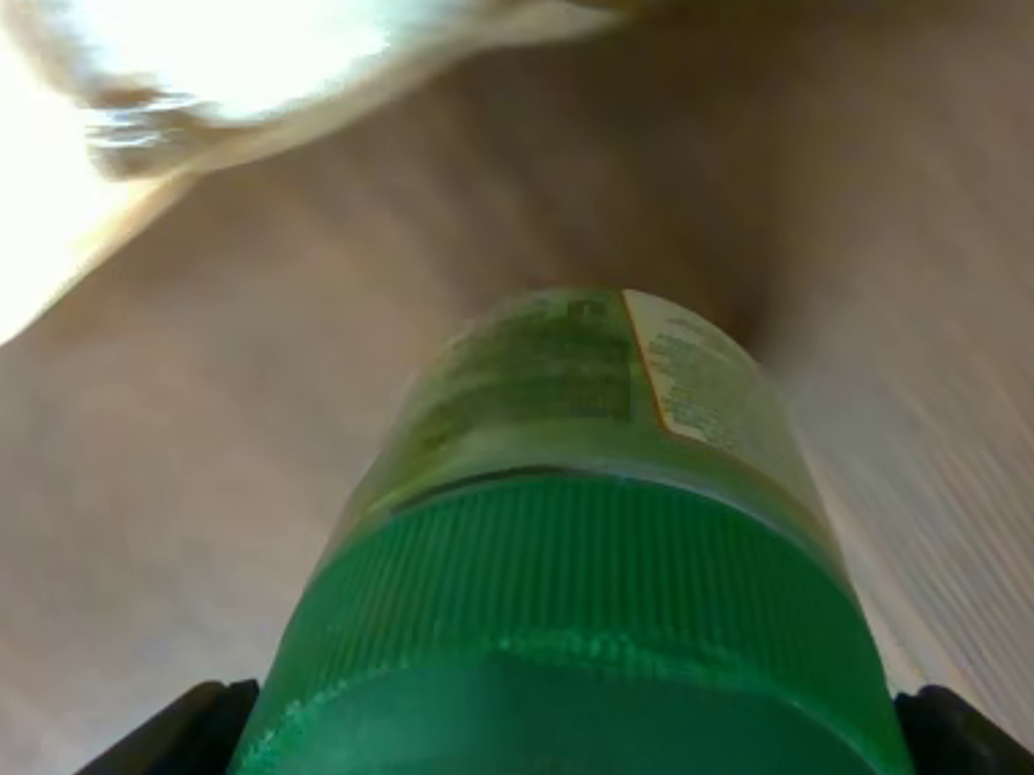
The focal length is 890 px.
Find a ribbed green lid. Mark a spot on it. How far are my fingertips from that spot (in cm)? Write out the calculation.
Where the fingertips would meet: pixel (555, 740), depth ≈ 9.5 cm
Ribbed green lid: pixel (574, 727), depth ≈ 6.8 cm
Forward = object depth − fingertip depth = 6.8 − 9.5 = -2.7 cm
Right of the fingertips ≈ 0.2 cm
Down from the fingertips ≈ -1.1 cm
Distance = √(forward² + right² + down²) = √((-2.7)² + 0.2² + (-1.1)²) = 2.9 cm
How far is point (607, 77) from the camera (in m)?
0.16
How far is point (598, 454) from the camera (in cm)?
8.7
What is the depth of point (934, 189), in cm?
16.1
